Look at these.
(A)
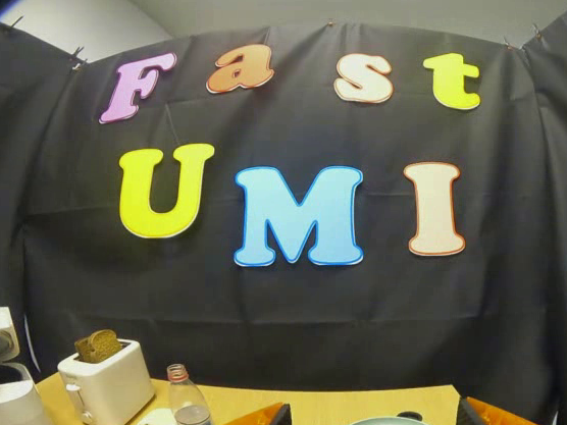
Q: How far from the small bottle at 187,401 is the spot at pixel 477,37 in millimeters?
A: ~1568 millimeters
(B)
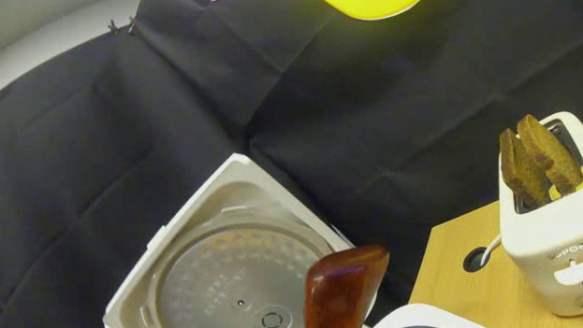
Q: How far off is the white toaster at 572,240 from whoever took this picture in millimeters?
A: ~162 millimeters
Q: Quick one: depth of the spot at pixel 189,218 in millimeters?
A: ~249 millimeters
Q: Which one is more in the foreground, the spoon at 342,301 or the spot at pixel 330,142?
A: the spoon at 342,301
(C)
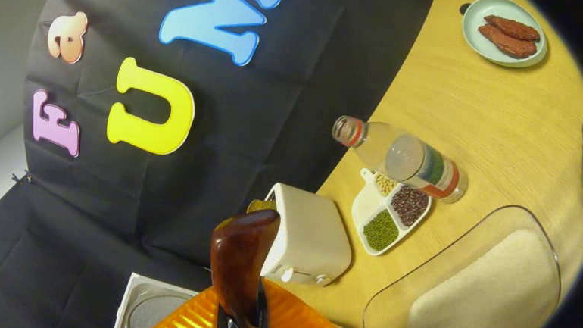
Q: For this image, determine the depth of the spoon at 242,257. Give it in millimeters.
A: ~84 millimeters
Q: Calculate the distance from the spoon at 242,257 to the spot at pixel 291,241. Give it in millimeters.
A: ~333 millimeters
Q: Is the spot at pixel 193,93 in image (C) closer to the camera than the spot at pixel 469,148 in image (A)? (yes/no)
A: yes
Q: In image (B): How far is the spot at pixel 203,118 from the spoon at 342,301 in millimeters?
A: ~947 millimeters
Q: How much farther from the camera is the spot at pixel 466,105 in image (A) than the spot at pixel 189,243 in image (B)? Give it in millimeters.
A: 672 millimeters
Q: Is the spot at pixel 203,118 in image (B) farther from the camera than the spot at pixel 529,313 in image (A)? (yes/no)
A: yes
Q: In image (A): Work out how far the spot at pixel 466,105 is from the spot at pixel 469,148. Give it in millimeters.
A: ~188 millimeters
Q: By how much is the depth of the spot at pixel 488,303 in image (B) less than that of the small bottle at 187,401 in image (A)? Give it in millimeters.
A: 74 millimeters
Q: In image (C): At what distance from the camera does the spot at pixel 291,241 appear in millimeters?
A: ~398 millimeters
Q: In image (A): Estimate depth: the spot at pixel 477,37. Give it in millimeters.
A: ~985 millimeters
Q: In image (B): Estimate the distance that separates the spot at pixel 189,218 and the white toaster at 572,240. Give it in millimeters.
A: ~337 millimeters
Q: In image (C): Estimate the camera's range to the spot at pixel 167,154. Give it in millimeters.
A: ~762 millimeters
